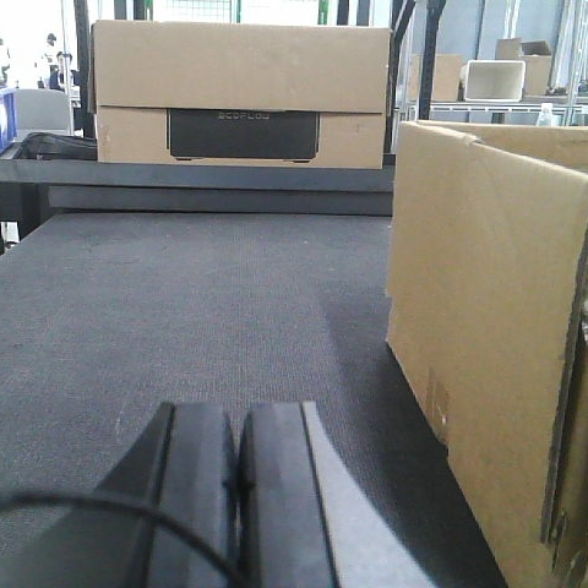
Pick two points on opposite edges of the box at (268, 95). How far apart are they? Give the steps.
Real size ≈ 45.7 cm
Opposite edges: (94, 91), (384, 98)
Size in pixels = √((384 - 94)² + (98 - 91)²) = 290 px
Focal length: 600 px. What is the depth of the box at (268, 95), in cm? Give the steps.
Depth = focal length × real size / size in pixels = 600 × 45.7 / 290 = 94.6 cm
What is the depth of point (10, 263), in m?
0.743
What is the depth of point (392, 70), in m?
1.007
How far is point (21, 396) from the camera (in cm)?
44.4
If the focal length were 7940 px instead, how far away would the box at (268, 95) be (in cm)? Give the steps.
Depth = focal length × real size / size in pixels = 7940 × 45.7 / 290 = 1251.2 cm
